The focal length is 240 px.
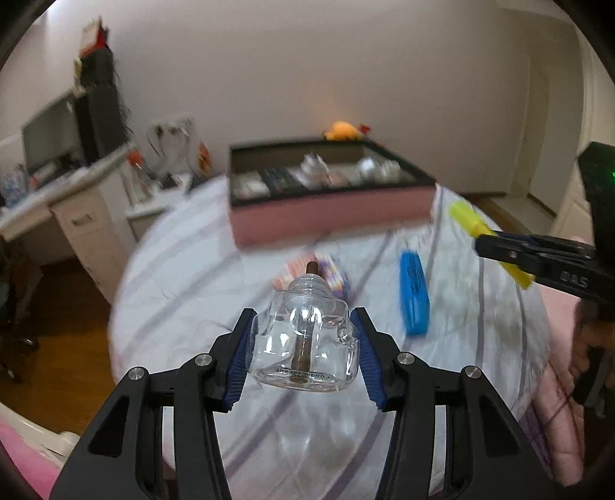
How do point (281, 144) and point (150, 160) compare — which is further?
point (150, 160)

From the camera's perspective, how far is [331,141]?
444mm

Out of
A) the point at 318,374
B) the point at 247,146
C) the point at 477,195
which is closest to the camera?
the point at 318,374

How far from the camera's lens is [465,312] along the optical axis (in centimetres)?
18.0

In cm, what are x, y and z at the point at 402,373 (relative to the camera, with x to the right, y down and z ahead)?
(3.5, 4.2, 7.0)

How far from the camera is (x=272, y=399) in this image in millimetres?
133

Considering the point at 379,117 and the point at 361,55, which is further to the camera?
the point at 379,117

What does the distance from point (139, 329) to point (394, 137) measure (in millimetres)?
1758

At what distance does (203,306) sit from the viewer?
191 mm

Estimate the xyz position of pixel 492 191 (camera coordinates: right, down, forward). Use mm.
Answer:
(2331, -754, 2129)

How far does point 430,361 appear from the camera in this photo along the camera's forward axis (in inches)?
5.83

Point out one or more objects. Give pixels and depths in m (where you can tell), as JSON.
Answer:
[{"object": "clear glass bottle", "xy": [306, 342]}, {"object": "monitor", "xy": [50, 142]}, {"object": "blue highlighter", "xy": [414, 296], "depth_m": 0.185}, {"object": "striped tablecloth", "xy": [185, 277], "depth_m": 0.218}]

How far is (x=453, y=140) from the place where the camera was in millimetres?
1572

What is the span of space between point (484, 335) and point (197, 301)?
0.862 ft

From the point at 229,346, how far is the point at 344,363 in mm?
47

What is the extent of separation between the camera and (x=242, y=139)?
1.216 metres

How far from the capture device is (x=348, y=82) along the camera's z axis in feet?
3.742
